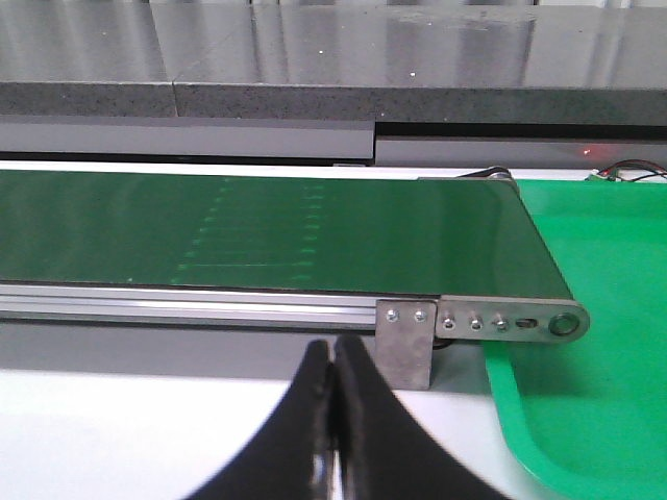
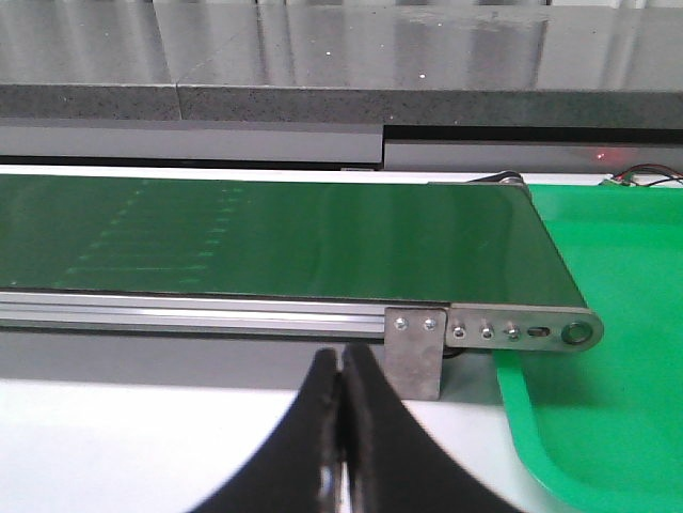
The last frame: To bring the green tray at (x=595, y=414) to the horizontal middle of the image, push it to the left.
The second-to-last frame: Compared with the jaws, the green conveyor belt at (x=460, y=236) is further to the right in the image.
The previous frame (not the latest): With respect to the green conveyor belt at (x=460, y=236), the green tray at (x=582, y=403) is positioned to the right in the frame.
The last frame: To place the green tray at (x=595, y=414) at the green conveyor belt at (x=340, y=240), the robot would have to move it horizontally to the left in the image.
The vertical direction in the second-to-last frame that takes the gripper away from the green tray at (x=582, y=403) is up.
